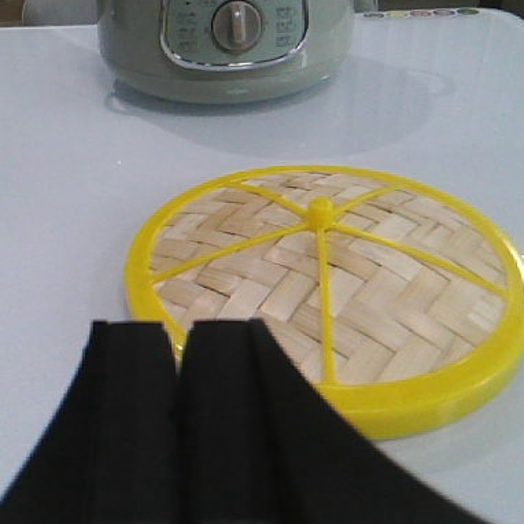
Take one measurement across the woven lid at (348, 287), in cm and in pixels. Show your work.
Physical span ≈ 21.3 cm
Opposite edges: (165, 206), (516, 363)
Span in the image = sqrt((516 - 165)^2 + (363 - 206)^2) = 385 px
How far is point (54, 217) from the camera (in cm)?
46.3
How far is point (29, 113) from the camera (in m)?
0.62
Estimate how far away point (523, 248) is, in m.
0.41
